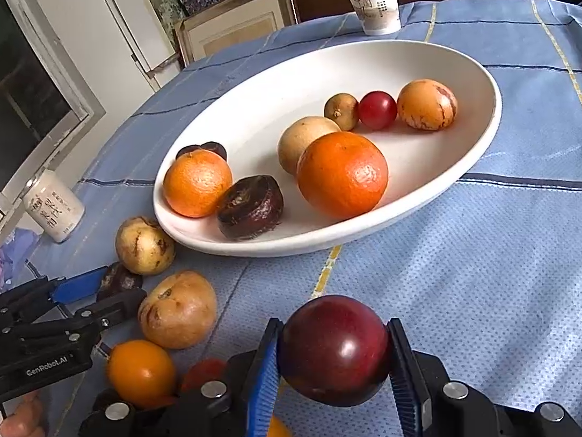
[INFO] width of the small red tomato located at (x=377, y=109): 3 cm
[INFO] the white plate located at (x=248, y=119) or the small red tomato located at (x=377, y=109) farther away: the white plate
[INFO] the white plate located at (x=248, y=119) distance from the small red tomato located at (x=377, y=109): 14 cm
